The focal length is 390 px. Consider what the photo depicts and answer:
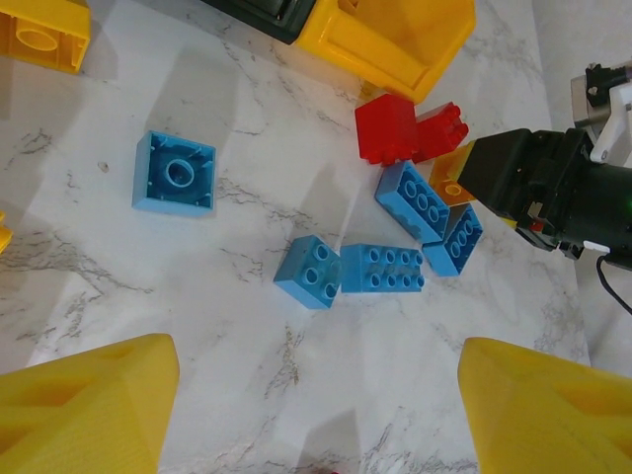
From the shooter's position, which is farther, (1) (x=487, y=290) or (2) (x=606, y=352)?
(2) (x=606, y=352)

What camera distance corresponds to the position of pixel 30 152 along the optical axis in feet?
0.517

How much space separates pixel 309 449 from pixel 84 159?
195 mm

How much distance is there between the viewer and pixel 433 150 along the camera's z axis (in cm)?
31.5

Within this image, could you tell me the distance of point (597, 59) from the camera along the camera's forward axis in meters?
0.568

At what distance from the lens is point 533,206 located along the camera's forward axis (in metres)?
0.254

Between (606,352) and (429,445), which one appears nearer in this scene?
(429,445)

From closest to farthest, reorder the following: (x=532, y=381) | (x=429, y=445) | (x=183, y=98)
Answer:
(x=532, y=381)
(x=183, y=98)
(x=429, y=445)

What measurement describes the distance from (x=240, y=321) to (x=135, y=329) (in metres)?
0.053

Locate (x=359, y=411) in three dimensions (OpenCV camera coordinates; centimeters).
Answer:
(3.0, 11.6, 25.3)

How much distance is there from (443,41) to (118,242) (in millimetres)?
256

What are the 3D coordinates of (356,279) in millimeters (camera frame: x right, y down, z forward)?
(27, 28, 247)

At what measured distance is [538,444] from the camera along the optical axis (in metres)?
0.062

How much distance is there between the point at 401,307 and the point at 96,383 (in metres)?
0.252

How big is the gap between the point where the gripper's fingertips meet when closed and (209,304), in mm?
117

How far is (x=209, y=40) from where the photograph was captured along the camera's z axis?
22.0 centimetres

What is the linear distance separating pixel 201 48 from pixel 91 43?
0.057 meters

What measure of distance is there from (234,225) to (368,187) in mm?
118

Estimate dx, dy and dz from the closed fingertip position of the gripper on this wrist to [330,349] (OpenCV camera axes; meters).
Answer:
(0.009, 0.042, 0.150)

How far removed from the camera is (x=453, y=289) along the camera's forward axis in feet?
1.131

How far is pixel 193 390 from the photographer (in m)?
0.187

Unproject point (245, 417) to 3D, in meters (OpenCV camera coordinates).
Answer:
(-0.036, 0.096, 0.202)

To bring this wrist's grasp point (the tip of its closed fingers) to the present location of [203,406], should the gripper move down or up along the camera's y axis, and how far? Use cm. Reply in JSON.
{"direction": "down", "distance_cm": 5.4}

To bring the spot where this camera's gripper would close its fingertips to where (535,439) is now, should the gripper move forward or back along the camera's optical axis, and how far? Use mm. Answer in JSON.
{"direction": "back", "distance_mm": 32}

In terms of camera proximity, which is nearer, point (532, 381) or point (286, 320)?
point (532, 381)

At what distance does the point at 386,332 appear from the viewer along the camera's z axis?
28.0 centimetres

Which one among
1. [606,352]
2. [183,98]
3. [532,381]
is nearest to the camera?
[532,381]
